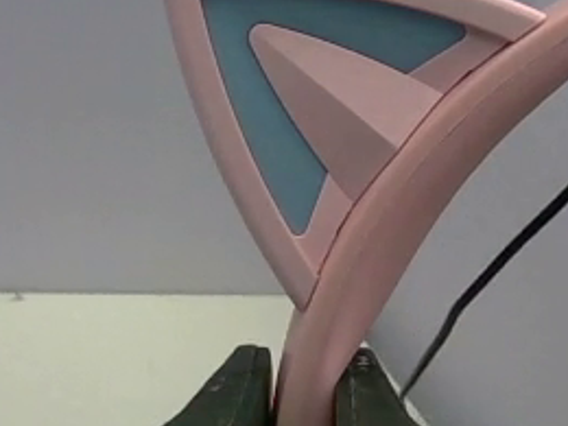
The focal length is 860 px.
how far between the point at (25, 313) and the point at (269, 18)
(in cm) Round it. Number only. 80
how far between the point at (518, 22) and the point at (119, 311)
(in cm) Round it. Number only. 85
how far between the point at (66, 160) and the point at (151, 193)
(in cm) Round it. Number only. 11
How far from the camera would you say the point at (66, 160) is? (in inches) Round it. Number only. 33
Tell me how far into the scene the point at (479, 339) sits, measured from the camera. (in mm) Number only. 1026
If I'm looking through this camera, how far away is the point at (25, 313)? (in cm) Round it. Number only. 87
